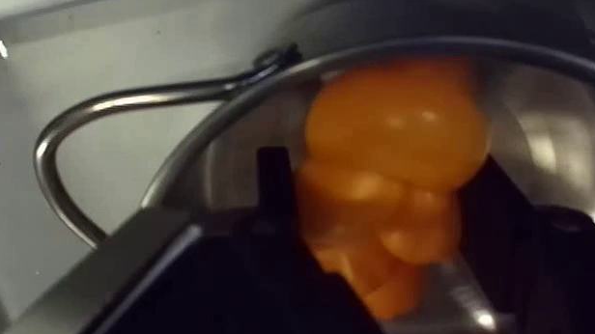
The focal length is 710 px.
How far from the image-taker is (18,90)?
219 millimetres

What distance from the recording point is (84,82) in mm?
215

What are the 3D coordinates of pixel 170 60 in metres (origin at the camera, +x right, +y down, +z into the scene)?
(-0.038, -0.032, 0.208)

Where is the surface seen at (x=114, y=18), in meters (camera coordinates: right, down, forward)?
(-0.054, -0.044, 0.204)

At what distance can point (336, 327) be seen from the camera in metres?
0.10

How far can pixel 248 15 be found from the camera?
0.652 ft

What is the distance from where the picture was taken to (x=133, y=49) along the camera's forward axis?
0.683 ft

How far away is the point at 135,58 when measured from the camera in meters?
0.21

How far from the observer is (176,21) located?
20.2 cm

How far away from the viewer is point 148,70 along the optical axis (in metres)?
0.21
